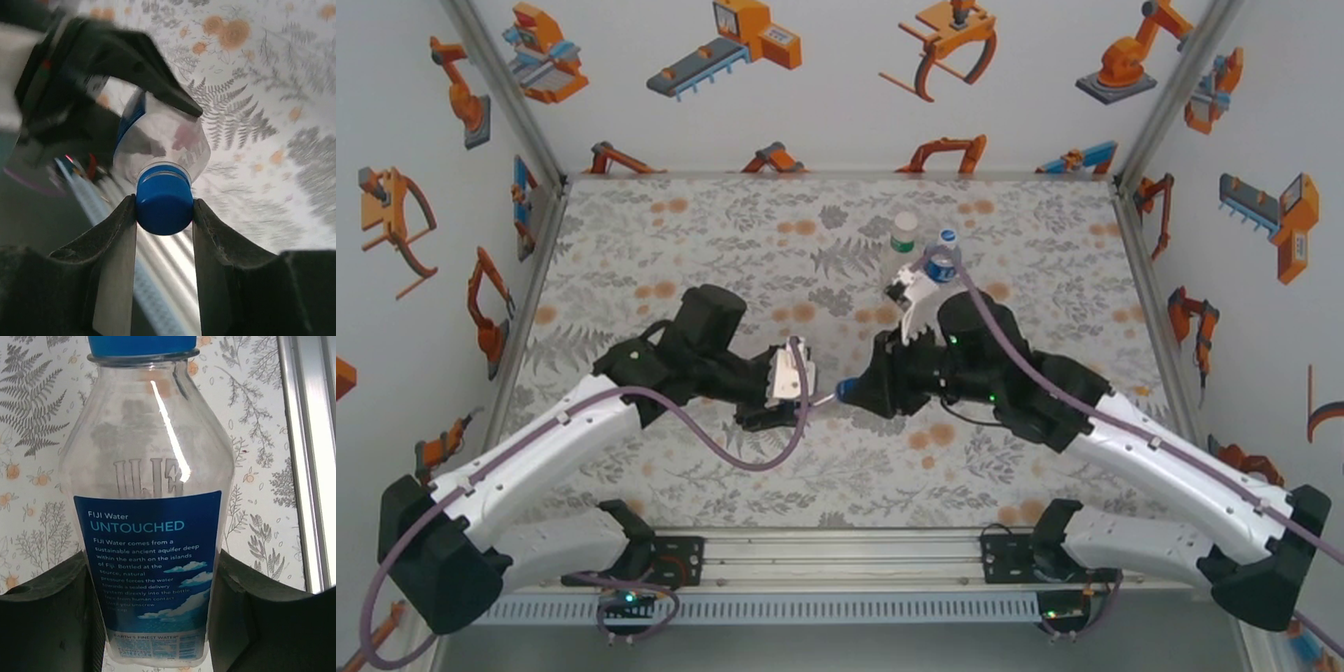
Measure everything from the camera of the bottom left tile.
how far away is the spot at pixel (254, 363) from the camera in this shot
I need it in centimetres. 31.2 cm
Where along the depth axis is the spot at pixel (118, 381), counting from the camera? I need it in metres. 0.072 m
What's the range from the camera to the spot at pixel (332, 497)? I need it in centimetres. 29.3 cm
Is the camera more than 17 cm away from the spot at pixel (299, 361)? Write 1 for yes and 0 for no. 1
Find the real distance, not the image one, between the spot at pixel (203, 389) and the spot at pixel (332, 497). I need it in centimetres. 18.2 cm
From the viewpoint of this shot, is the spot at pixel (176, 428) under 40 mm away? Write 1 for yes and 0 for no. 0
